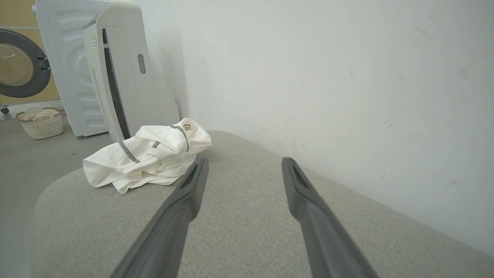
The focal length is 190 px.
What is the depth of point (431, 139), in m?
0.393
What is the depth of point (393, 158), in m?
0.458
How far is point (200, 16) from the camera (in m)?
0.829
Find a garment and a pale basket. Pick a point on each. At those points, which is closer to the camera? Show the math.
Garment: at (120, 162), depth ≈ 37.8 cm
Pale basket: at (40, 120), depth ≈ 136.0 cm
Compare the depths: 37.8 < 136.0
Closer: garment
